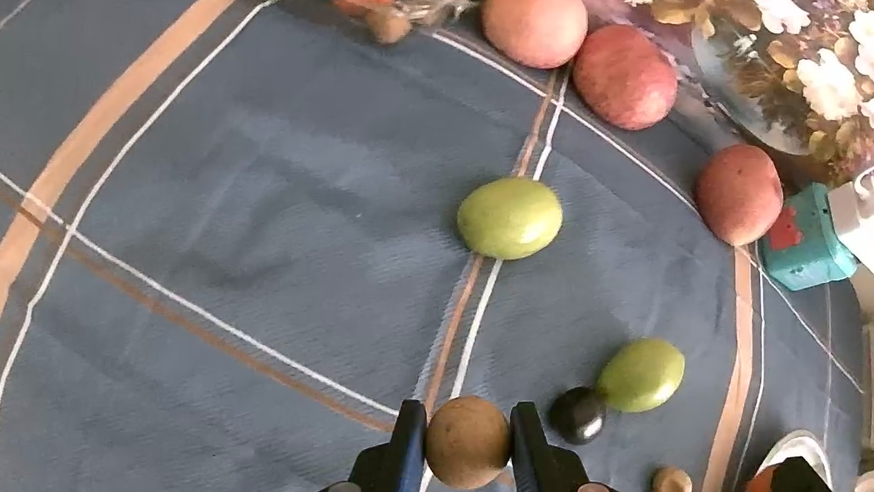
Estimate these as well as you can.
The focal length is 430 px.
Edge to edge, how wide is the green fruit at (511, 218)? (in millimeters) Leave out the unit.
50
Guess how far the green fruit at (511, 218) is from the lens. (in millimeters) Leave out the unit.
189
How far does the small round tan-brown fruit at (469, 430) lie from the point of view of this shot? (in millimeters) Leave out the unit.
107
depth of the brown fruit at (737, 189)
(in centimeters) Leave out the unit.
26.1
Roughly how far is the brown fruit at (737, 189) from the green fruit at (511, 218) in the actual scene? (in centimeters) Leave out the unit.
20.1
